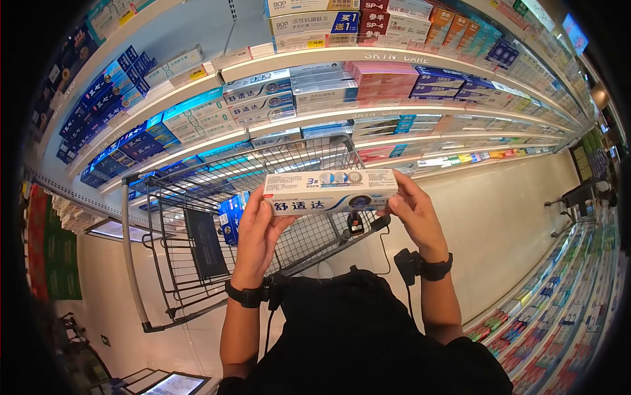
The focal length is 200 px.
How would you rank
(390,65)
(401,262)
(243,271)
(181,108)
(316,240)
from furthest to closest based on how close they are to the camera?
(316,240), (390,65), (181,108), (401,262), (243,271)

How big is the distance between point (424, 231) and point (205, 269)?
0.67 m

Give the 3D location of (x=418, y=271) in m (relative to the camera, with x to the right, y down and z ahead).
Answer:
(0.161, 0.116, 0.311)

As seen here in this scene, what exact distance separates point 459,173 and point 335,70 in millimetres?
1285

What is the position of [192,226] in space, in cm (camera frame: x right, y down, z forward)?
(-48.8, 8.0, 62.3)

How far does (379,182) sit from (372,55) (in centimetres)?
35.2

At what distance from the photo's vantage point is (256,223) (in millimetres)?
269

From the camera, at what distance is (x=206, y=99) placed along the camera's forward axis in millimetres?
422

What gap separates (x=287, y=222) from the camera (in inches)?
12.52

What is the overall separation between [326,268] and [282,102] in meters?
0.99

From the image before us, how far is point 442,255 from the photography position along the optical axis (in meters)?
0.28

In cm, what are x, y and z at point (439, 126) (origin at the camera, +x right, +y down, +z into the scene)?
(55.9, -37.9, 82.0)

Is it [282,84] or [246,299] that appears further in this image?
[282,84]

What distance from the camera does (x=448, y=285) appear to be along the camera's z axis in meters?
0.29

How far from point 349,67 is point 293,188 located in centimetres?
48.2

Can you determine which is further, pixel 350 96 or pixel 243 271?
pixel 350 96

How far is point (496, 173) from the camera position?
1.36 metres

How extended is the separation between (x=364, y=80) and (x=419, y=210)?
0.43m

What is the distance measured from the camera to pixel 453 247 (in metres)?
1.26

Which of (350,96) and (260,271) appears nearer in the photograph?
(260,271)

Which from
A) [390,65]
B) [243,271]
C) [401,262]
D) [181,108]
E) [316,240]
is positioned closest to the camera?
[243,271]

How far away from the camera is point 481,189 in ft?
4.33

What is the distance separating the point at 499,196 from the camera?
1338mm
